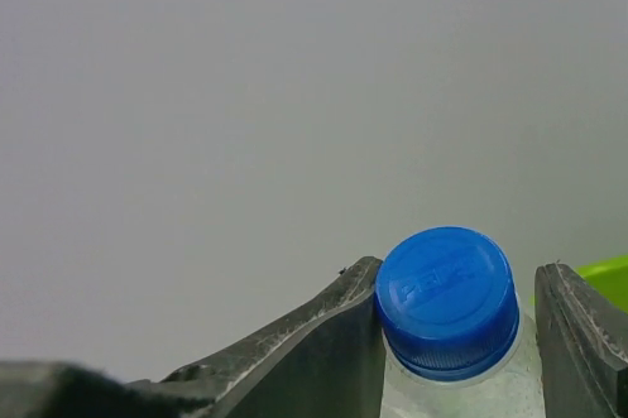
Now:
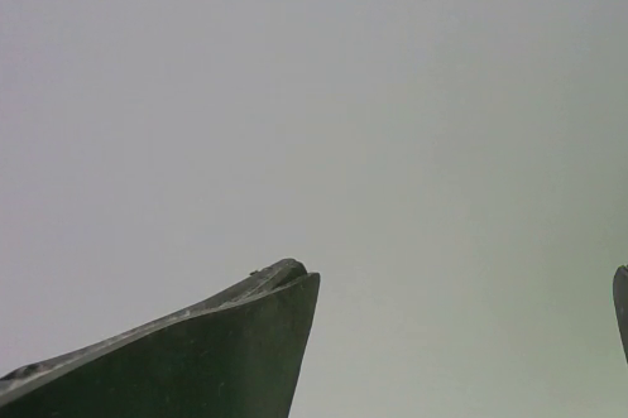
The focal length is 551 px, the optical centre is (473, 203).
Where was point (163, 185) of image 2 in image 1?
[119, 240]
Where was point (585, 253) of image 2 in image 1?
hidden
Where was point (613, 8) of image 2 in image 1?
[504, 113]
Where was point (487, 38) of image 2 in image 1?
[404, 131]
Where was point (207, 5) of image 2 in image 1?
[176, 95]
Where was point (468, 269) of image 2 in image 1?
hidden
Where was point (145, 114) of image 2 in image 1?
[111, 179]
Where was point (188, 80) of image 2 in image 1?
[153, 153]
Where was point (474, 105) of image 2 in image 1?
[392, 183]
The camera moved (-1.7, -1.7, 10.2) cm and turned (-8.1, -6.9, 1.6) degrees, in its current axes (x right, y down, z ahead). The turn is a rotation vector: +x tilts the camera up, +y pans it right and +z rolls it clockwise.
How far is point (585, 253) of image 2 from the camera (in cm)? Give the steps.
Same point in image 1: hidden, so can't triangulate
Depth ≈ 54.1 cm
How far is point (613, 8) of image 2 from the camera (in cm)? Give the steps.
Same point in image 1: (504, 113)
Lens distortion: small
With the camera's turn undone = (504, 113) rotated by (8.1, 6.9, -1.6) degrees = (570, 27)
Parallax in x = 570 − 613 = -43 px
Pixels from centre = 570 − 473 = 97 px
Depth = (focal length × move right − pixels from centre × move ahead) ÷ parallax = (551 × (-1.7) − 97 × 10.2) ÷ (-43) = (-936.7 − 989.4) ÷ (-43) = -1926.1 ÷ (-43) = 44.8 cm
